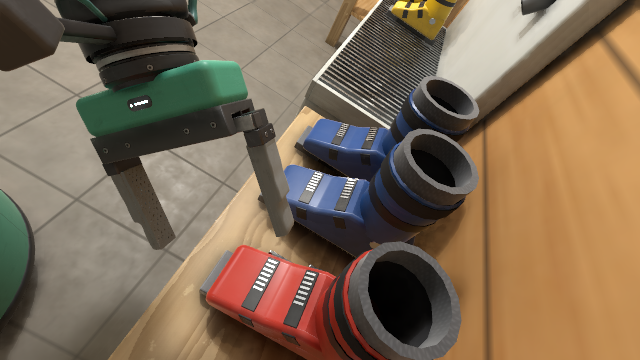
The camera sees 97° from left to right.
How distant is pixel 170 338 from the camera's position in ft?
1.28

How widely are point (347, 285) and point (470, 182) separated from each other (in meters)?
0.21

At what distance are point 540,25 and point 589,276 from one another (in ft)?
1.66

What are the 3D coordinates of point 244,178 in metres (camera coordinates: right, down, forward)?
(-0.294, -0.006, 1.097)

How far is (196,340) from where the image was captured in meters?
0.40

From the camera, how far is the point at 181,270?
0.44 meters

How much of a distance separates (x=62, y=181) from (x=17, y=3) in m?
1.00

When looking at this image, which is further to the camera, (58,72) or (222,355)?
(58,72)

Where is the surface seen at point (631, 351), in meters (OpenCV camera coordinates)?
(0.256, 0.141, 0.231)

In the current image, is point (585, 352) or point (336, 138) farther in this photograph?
point (336, 138)

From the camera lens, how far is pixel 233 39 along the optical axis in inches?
59.47

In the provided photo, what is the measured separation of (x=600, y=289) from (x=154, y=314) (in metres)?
0.53

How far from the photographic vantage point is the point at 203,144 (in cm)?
110.4

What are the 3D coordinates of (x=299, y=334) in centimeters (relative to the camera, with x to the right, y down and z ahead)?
(-2.5, 19.1, 34.8)

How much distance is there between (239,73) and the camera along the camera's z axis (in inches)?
7.99

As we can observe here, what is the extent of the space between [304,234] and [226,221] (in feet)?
0.49

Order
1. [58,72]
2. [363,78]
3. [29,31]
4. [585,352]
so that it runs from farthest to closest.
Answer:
[58,72], [363,78], [585,352], [29,31]

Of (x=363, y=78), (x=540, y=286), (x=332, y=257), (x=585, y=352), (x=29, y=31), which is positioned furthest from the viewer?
(x=363, y=78)

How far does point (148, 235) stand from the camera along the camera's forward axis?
0.24 m

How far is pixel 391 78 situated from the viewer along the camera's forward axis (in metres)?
0.93

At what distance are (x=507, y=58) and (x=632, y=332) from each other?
551 mm

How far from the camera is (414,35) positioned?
47.36 inches

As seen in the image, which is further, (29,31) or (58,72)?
(58,72)
